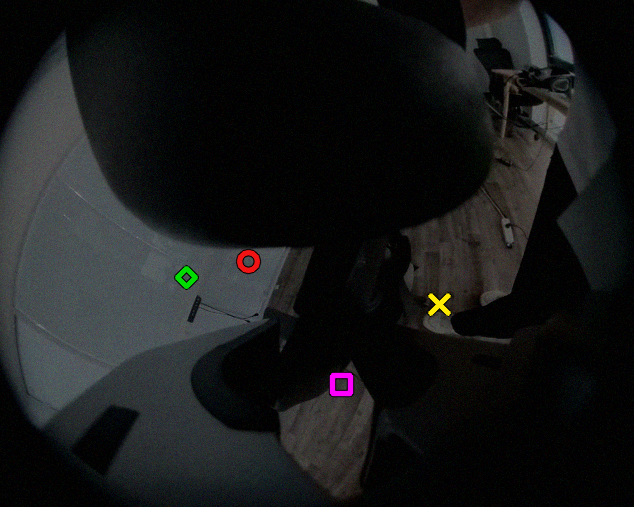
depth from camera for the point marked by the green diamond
101.0cm
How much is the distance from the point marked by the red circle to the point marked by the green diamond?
59.6cm
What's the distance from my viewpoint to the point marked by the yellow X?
72.5cm
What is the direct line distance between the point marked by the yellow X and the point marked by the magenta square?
83.2cm
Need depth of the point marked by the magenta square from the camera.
81.7cm
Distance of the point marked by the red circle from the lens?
145.3cm
